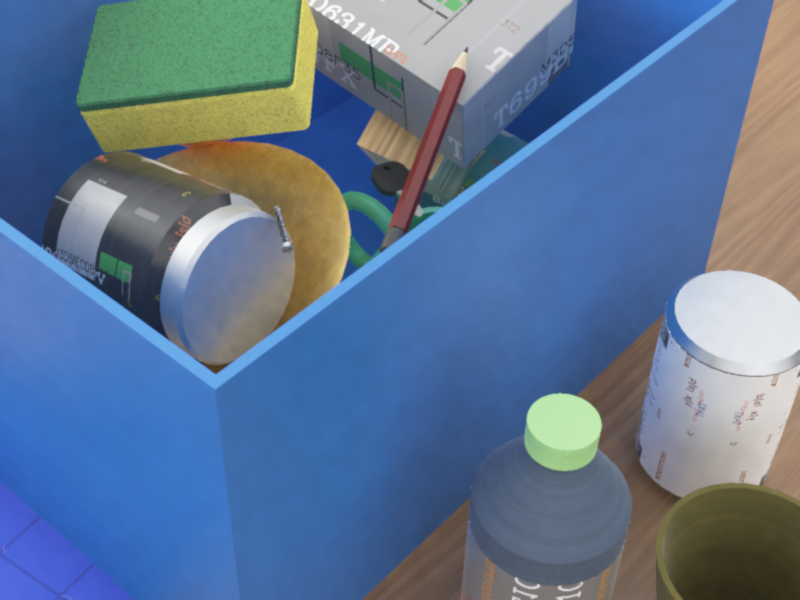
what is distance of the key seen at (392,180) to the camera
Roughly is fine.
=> 70 centimetres
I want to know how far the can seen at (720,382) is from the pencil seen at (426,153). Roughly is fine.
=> 18 centimetres
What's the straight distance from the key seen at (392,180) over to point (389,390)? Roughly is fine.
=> 18 centimetres
